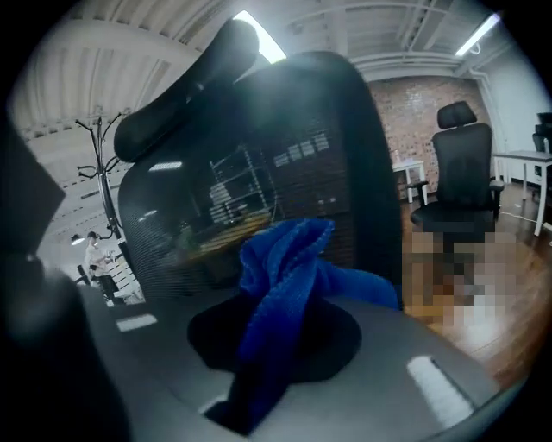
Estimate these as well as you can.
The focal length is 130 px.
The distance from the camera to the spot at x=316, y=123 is 196 centimetres.
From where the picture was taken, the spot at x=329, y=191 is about 228 centimetres away.
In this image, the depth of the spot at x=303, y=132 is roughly 210 centimetres.
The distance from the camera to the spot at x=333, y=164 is 210 centimetres.
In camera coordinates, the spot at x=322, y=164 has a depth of 217 centimetres.
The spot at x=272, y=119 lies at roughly 219 centimetres from the camera.
